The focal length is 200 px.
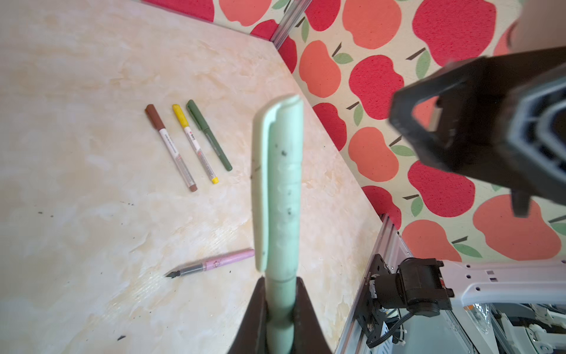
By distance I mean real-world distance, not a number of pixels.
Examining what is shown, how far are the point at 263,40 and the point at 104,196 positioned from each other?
651mm

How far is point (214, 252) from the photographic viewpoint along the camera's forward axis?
0.280 meters

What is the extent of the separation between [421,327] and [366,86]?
661mm

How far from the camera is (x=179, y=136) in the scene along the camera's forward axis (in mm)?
321

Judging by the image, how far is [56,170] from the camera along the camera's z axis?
0.212 m

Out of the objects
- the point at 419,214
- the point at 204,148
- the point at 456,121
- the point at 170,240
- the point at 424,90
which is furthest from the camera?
the point at 419,214

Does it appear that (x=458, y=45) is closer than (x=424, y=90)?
No

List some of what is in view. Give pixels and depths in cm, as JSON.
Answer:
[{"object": "green cap", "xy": [284, 128], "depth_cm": 5.7}, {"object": "brown pen", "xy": [170, 147], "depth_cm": 29.4}]

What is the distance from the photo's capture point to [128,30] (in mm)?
348

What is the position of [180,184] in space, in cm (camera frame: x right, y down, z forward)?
(-14.3, 1.5, 28.9)

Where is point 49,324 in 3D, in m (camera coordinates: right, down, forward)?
(-0.195, 0.121, 0.169)

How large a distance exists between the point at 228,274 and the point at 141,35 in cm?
41.8

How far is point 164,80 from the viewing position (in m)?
0.350

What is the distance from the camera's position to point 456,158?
13.4cm

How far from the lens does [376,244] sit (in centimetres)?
56.8

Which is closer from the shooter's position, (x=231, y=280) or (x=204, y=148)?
(x=231, y=280)

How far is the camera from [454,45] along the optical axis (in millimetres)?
497

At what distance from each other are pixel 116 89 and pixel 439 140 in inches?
15.38
